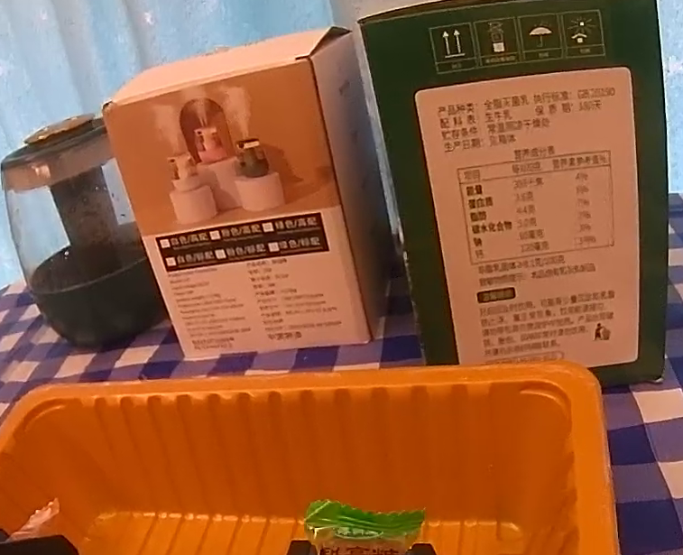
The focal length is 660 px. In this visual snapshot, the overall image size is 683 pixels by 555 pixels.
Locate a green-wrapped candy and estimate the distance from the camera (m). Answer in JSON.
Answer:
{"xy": [362, 541], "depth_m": 0.135}

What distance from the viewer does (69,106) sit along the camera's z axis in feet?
2.58

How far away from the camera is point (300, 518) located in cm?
29.3

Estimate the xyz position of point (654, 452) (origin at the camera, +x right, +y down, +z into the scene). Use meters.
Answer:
(0.147, 0.077, 0.284)

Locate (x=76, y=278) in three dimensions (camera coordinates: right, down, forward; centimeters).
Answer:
(-19.7, -0.5, 47.9)

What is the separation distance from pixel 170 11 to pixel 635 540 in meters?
0.65

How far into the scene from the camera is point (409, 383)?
26.0 cm

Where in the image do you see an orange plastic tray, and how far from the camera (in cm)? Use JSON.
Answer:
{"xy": [272, 406], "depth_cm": 27.6}

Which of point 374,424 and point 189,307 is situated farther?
point 189,307

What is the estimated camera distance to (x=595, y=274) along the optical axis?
304 mm

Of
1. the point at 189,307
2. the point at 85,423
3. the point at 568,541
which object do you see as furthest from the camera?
the point at 189,307

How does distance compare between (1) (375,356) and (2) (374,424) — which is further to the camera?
(1) (375,356)

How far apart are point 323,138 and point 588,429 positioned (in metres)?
0.22

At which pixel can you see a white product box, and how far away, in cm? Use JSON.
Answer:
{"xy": [263, 208], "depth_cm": 39.5}

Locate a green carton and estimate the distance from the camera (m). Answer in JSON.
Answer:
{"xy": [529, 180], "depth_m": 0.287}

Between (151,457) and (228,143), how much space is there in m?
0.18

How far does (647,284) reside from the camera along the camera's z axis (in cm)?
30.4

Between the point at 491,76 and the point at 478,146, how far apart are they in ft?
0.10

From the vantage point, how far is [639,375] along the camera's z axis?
0.33 m

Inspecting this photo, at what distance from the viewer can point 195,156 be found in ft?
1.27

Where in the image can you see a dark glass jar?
[82, 244]

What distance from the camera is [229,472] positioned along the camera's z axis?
0.29m
